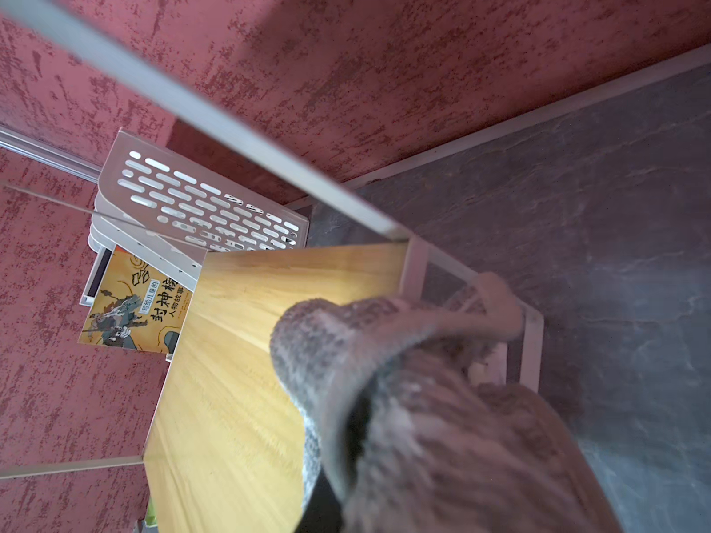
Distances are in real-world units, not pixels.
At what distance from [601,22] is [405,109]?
0.562 feet

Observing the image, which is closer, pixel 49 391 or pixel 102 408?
pixel 49 391

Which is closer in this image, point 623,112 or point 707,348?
point 707,348

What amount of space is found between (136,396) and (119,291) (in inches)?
16.04

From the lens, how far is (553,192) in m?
0.24

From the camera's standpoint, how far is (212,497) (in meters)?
0.17

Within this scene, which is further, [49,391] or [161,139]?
[49,391]

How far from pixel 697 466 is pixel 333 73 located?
0.38 meters

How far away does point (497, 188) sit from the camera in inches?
10.78

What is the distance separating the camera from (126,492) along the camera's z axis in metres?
0.74

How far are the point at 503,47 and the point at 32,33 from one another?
19.74 inches

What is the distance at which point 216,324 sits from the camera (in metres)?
0.25

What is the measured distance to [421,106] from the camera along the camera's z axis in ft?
1.05

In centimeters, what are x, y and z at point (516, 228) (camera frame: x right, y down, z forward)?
(13.6, -3.1, 25.1)

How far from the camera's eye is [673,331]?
0.552ft

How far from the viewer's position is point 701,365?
0.16 m

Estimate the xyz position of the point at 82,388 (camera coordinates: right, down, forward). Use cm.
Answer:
(-61.9, 25.9, 69.2)

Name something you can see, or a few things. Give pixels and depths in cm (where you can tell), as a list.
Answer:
- white perforated file organizer [196,203]: 40.0 cm
- grey-beige cloth [422,415]
